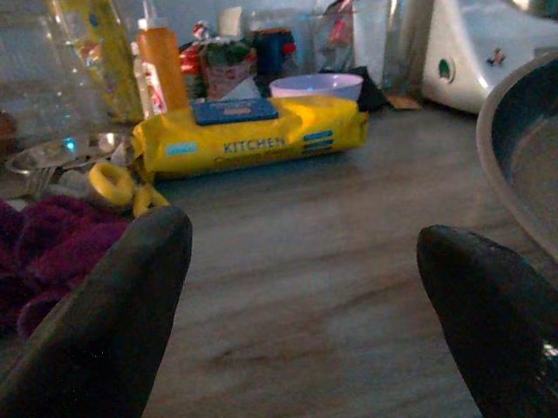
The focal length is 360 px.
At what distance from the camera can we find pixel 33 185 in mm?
319

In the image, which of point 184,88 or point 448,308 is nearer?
point 448,308

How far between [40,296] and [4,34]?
523mm

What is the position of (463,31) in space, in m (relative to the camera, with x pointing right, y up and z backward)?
(0.222, 0.218, -0.428)

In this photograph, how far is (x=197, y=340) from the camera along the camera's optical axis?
0.605ft

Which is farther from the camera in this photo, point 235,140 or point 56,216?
point 235,140

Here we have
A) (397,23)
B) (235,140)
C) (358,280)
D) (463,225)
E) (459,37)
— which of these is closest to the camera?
(358,280)

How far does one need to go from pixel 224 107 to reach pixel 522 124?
28.2 centimetres

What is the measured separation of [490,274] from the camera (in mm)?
71

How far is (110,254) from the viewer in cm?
7.2

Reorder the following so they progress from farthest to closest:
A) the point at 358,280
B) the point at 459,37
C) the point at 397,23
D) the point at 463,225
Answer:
the point at 397,23, the point at 459,37, the point at 463,225, the point at 358,280

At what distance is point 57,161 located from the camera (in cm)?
39.4

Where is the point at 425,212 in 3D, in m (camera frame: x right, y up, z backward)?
(0.115, -0.002, -0.281)

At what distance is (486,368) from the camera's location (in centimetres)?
7.1

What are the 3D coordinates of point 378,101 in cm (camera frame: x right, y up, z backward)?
(15.5, 17.3, -56.4)

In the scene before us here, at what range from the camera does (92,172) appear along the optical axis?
258 mm

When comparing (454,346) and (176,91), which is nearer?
(454,346)

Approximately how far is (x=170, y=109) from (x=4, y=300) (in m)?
0.322

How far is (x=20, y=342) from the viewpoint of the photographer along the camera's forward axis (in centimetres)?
18.8

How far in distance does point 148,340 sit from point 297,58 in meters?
0.595

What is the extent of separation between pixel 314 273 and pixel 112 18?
511 mm

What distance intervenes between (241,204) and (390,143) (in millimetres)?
214

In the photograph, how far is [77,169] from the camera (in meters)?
0.344
